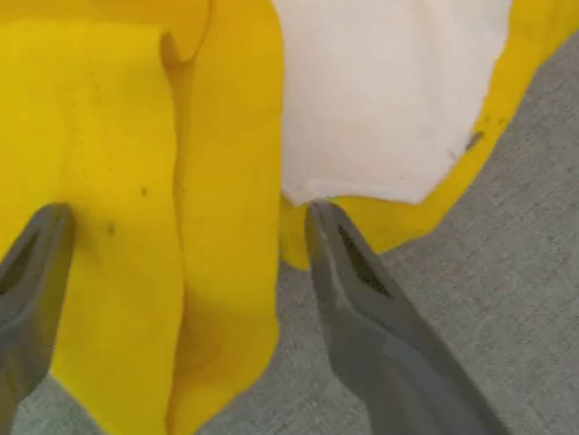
Need the closer of the spot at <456, 395> and the spot at <388, 55> to the camera.

It looks like the spot at <456, 395> is nearer.

is the spot at <309, 81> more distant from the lens than the spot at <480, 207>
Return a boolean.

False

Does the spot at <380, 331> lie beyond 4 cm of the camera? Return a boolean.

True

How far does the spot at <534, 203> lie from the point of view of this shot in cm?

Close to 14.9 cm.

I want to know how far the spot at <574, 300> is from the spot at <380, 331>. Give it in cm.

It's about 8.7 cm.

what depth is the spot at <574, 300> at
Give it in cm.

Roughly 14.7 cm.

